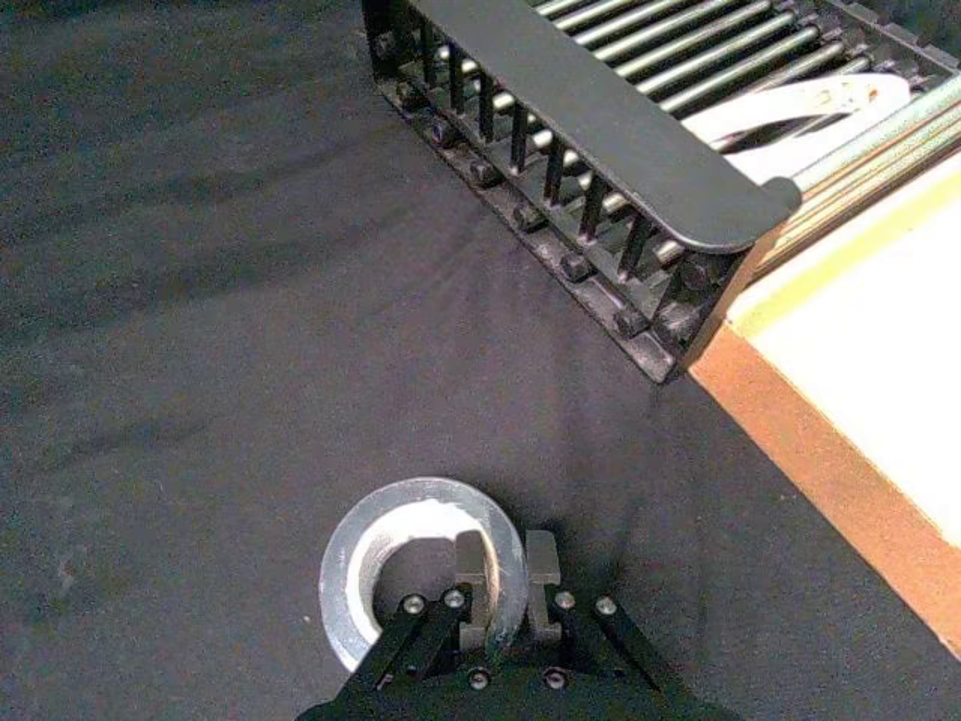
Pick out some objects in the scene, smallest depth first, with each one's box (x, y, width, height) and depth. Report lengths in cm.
1. black metal roller rack: [363, 0, 593, 382], 16.8 cm
2. white plastic handle: [683, 74, 228, 109], 21.8 cm

